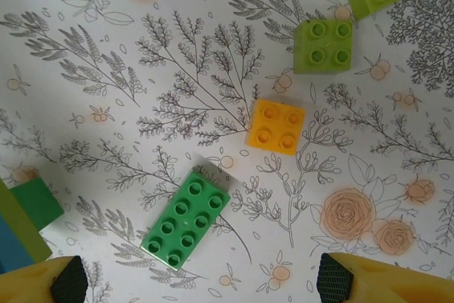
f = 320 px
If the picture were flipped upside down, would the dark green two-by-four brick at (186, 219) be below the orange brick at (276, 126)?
no
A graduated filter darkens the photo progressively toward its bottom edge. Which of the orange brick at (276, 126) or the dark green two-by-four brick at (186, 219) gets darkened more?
the dark green two-by-four brick
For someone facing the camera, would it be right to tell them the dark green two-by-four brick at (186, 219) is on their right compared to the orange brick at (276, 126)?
yes
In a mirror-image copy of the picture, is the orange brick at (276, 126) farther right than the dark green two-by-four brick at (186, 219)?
no
